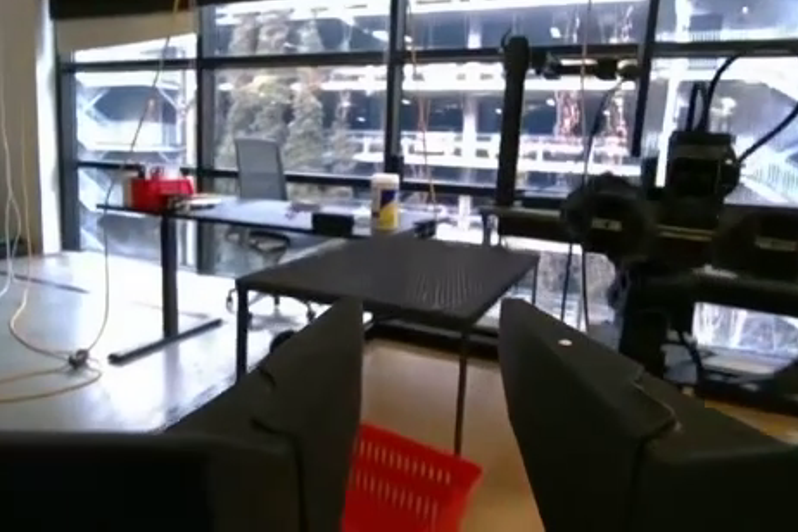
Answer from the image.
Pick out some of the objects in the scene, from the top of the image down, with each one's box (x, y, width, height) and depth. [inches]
- gray office chair: [226, 138, 100, 185]; 142.5 in
- red box: [128, 178, 67, 34]; 103.4 in
- red plastic basket: [344, 425, 138, 107]; 17.2 in

